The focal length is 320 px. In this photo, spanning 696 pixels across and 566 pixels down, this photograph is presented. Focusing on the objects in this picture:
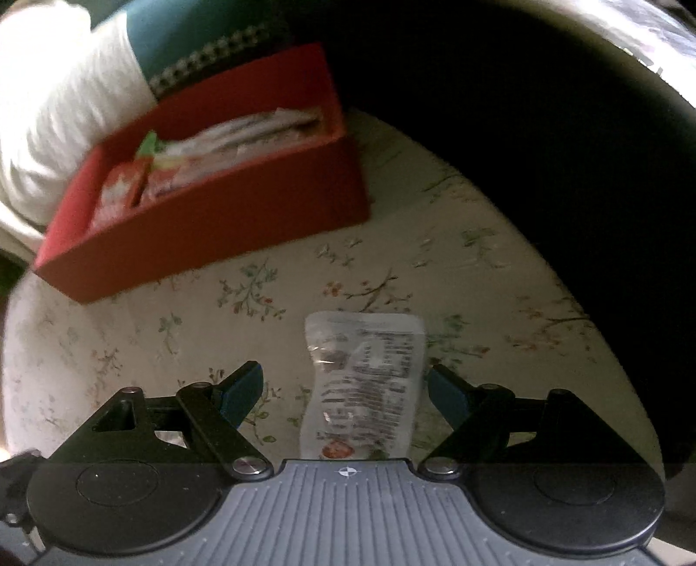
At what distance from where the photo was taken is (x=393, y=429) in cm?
16.9

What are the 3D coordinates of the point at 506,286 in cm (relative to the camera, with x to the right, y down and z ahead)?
(9.7, -0.7, 18.4)

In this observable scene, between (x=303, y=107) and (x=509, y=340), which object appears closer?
(x=509, y=340)

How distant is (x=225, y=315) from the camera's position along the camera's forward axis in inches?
8.74

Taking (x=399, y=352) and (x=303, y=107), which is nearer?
(x=399, y=352)

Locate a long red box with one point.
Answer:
(217, 226)

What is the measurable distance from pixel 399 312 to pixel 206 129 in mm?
287

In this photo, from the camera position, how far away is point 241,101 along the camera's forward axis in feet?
0.921

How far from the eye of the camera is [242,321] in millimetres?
218

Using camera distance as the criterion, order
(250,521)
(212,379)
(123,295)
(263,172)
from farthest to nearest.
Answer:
1. (123,295)
2. (212,379)
3. (263,172)
4. (250,521)

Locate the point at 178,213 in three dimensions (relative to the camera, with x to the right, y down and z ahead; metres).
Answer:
(-0.108, -0.053, 0.180)

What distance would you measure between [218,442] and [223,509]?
0.071 ft

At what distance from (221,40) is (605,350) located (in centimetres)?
46.0

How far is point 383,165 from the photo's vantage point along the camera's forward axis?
0.791 ft

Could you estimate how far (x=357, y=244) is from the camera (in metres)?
0.221

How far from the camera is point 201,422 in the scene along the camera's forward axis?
0.071m

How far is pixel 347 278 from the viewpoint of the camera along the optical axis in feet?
0.704

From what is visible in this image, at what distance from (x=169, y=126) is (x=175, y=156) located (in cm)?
4.9
